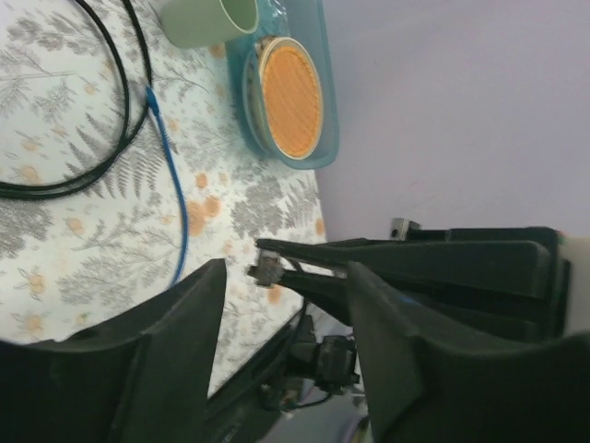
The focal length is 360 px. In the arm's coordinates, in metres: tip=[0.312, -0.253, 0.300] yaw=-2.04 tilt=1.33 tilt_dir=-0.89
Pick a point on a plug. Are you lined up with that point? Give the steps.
Plug: at (265, 269)
Spot straight below the gripper: left of the image
Error right in the image ≈ 0.011 m
Error up in the image ≈ 0.001 m
Image right, in the arm's axes = (cos(yaw), sin(yaw)) = (cos(-2.04), sin(-2.04)) = (-0.452, -0.892)
Image up, in the arm's axes = (-sin(yaw), cos(yaw)) = (0.892, -0.452)
Move = error right × image right + error up × image up = 0.011 × (-0.452, -0.892) + 0.001 × (0.892, -0.452) = (-0.004, -0.010) m
Target = tip + move = (0.312, -0.253) + (-0.004, -0.010) = (0.308, -0.263) m
Length of the move = √((-0.004)² + (-0.010)²) = 0.011 m
Lined up (within 0.02 m)? 0.011 < 0.02, so yes
